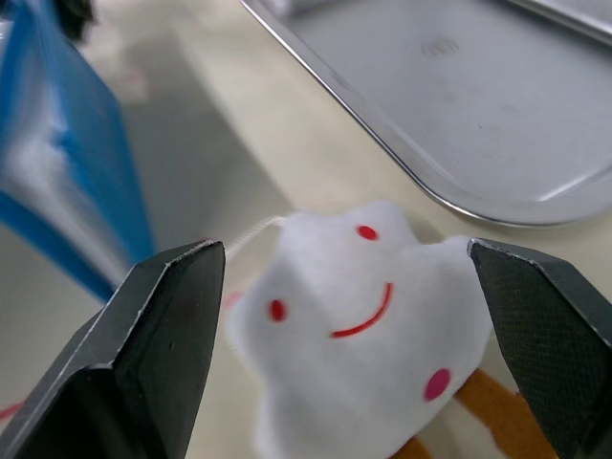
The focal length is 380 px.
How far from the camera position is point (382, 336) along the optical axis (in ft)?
0.366

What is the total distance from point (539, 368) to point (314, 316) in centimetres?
6.2

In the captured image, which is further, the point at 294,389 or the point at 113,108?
the point at 113,108

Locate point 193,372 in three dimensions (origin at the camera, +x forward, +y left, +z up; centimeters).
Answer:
(7.5, 2.2, -2.9)

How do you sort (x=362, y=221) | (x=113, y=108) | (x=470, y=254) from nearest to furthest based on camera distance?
(x=470, y=254) < (x=362, y=221) < (x=113, y=108)

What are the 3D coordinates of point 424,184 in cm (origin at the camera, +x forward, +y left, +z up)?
(17.9, -5.7, 2.1)

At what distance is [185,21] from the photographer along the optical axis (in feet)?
1.125

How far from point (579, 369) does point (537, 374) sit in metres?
0.012

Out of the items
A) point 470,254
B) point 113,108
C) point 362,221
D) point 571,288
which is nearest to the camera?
point 571,288

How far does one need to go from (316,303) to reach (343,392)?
27 mm

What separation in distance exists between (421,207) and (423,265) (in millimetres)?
58

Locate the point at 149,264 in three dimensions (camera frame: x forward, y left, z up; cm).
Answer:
(7.3, 3.0, -0.7)

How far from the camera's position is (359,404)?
10.6cm

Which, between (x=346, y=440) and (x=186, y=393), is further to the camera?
(x=346, y=440)

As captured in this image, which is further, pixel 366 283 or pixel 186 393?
pixel 366 283

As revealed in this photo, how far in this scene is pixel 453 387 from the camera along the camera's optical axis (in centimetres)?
11.1

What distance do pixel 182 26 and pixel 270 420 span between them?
347 mm

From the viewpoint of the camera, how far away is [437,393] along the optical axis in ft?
0.360

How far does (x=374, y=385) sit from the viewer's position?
0.352 ft

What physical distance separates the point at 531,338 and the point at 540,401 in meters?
0.012

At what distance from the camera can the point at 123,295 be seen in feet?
0.210

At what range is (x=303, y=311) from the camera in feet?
0.388

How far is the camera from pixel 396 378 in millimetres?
108
